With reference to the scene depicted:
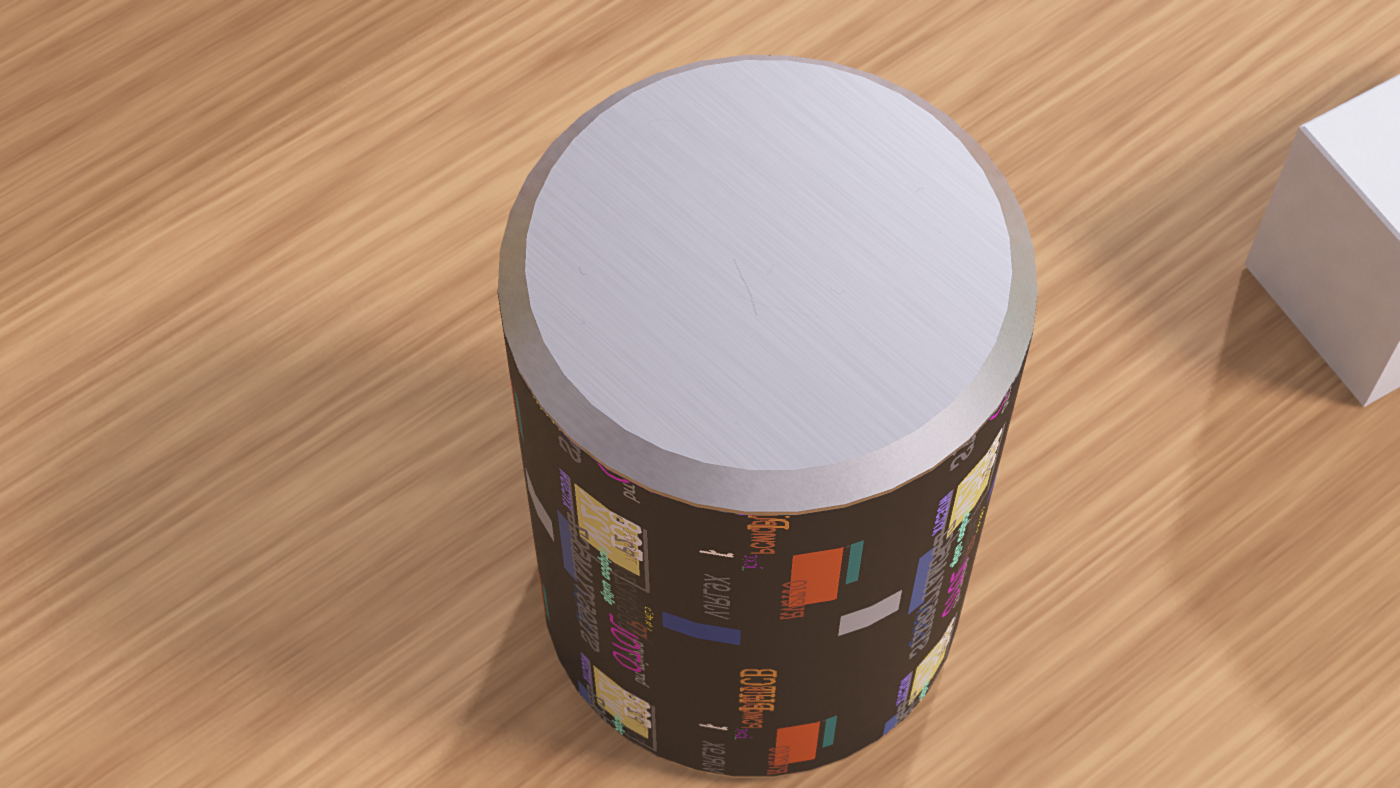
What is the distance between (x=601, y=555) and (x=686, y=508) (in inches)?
1.25

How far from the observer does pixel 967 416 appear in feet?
0.963

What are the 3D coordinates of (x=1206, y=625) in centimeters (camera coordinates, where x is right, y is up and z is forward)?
(9.0, -4.1, 39.6)

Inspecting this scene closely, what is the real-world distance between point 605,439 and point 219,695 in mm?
130

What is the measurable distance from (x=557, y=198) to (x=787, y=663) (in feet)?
0.259

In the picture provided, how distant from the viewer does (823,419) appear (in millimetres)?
291

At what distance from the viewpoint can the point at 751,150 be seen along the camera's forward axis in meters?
0.311

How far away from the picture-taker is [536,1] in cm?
46.4

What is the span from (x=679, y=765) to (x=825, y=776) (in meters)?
0.025

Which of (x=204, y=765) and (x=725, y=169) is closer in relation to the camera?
(x=725, y=169)

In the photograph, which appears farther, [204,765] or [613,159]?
[204,765]

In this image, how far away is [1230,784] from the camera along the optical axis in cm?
38.1

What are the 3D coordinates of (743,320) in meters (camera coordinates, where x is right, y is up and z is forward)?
(0.006, 0.010, 0.298)

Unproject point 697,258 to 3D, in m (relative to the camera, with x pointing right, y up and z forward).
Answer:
(0.000, 0.018, 0.303)

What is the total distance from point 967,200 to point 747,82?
36 millimetres

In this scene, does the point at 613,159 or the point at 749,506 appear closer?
the point at 749,506

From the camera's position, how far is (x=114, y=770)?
382 millimetres

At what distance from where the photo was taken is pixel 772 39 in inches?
18.08

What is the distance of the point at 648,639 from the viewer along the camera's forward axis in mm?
336

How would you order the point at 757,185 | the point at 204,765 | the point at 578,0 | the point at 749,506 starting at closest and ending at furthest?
1. the point at 749,506
2. the point at 757,185
3. the point at 204,765
4. the point at 578,0

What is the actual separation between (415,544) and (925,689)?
0.313ft

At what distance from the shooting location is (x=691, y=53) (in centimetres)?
45.7

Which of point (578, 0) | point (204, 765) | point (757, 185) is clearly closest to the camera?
point (757, 185)
